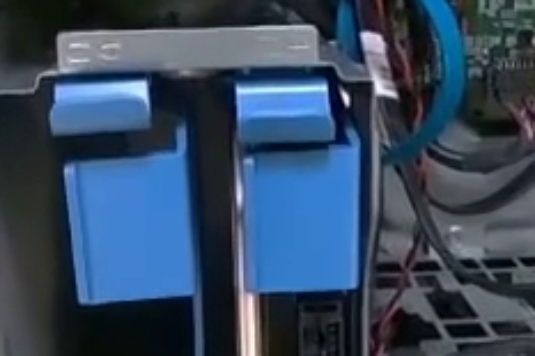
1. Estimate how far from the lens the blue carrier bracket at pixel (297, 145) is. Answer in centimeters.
Somewhere near 15.9 cm.
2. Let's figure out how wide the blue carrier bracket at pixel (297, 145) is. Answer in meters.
Close to 0.021 m.
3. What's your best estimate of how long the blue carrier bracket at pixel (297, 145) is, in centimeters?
Roughly 3.9 cm at its longest.
